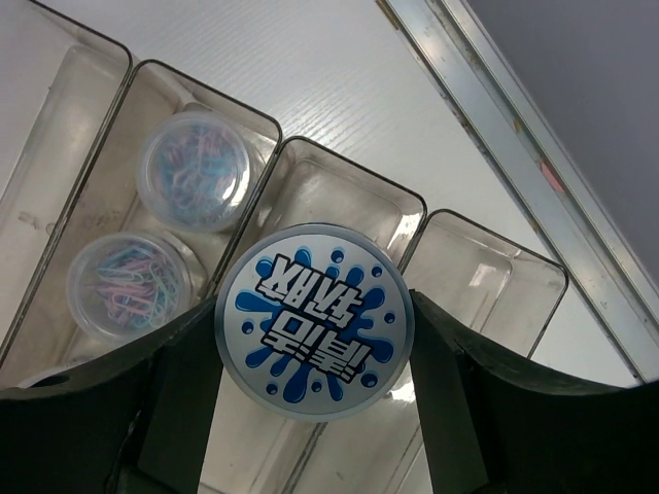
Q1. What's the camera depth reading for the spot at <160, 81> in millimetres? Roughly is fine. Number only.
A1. 214

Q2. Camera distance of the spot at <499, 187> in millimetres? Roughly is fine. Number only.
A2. 257

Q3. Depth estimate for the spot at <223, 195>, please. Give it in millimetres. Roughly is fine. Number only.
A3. 203

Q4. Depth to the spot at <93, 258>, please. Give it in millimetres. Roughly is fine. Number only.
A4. 203

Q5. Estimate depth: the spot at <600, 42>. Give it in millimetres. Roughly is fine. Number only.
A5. 199

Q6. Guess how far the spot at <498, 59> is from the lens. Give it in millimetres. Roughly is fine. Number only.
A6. 268

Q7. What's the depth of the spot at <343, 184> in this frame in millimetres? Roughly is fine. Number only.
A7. 254

